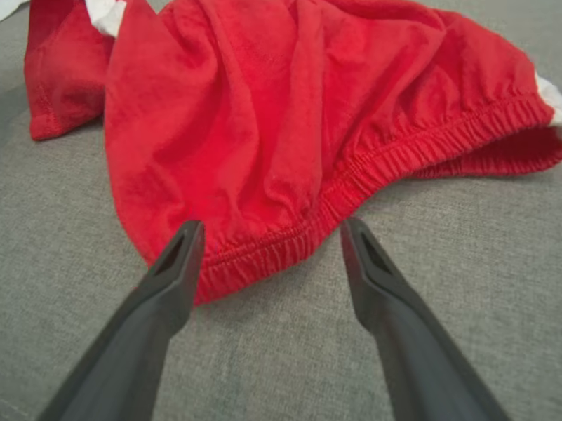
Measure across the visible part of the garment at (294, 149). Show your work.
Physical size ≈ 27.1 cm
Edges: (32, 118), (506, 175)
Apparent size = √((506 − 32)² + (175 − 118)²) = 477 px
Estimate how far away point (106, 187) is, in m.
0.188
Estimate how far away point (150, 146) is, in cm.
15.8
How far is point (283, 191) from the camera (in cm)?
14.5
